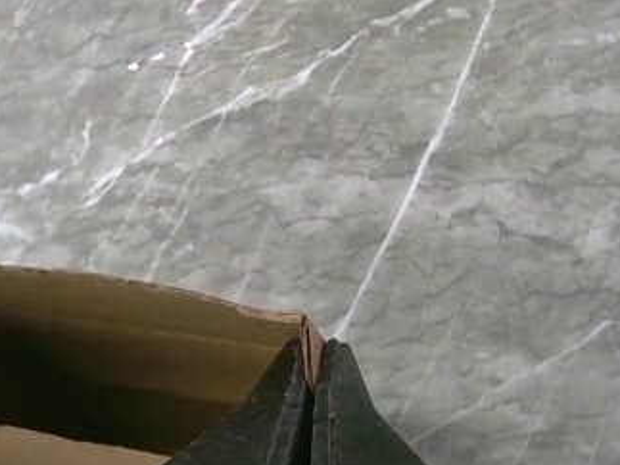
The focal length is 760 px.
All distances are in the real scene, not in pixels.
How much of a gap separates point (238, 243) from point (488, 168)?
9.8 centimetres

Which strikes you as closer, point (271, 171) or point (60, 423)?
point (60, 423)

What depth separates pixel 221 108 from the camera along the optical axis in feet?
0.99

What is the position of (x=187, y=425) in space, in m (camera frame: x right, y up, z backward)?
(-0.033, -0.052, -0.203)

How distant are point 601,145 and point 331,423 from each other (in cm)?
21.7

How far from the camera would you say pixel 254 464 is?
8.6 centimetres

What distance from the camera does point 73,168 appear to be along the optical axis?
0.997 ft

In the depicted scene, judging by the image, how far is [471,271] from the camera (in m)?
0.27

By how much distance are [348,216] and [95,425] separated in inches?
4.71

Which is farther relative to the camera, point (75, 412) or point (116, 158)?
point (116, 158)

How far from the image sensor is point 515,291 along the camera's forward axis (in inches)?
10.54

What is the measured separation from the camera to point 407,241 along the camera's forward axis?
278 mm

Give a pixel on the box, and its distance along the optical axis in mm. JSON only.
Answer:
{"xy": [2, 362], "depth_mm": 209}

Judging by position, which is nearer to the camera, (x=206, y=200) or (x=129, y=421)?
(x=129, y=421)

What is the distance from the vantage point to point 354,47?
0.996ft

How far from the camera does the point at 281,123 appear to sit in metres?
0.30

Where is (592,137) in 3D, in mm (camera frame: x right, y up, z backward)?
(106, 36, -281)

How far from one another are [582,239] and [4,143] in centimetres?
22.9
